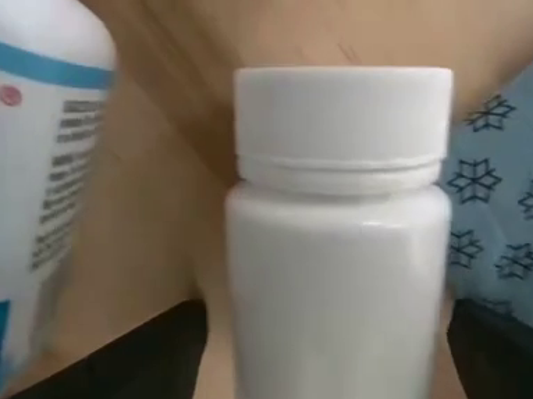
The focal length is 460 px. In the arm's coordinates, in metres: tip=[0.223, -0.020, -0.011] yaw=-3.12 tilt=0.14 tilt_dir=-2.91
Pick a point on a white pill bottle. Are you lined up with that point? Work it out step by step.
White pill bottle: pixel (336, 263)
Where the gripper would land: (337, 326)
Error right in the picture ≈ -0.005 m
Error up in the picture ≈ 0.023 m
Picture right, in the arm's axes = (cos(yaw), sin(yaw)) = (cos(-3.12), sin(-3.12)) = (-1.000, -0.022)
Picture up, in the arm's axes = (-sin(yaw), cos(yaw)) = (0.022, -1.000)
Move = error right * picture right + error up * picture up = -0.005 * (-1.000, -0.022) + 0.023 * (0.022, -1.000) = (0.006, -0.023) m
Goal = tip + move = (0.223, -0.020) + (0.006, -0.023) = (0.229, -0.043) m
Distance to move = sqrt(0.006^2 + (-0.023)^2) = 0.024 m
Lined up (within 0.02 m)? 0.024 >= 0.02, so no
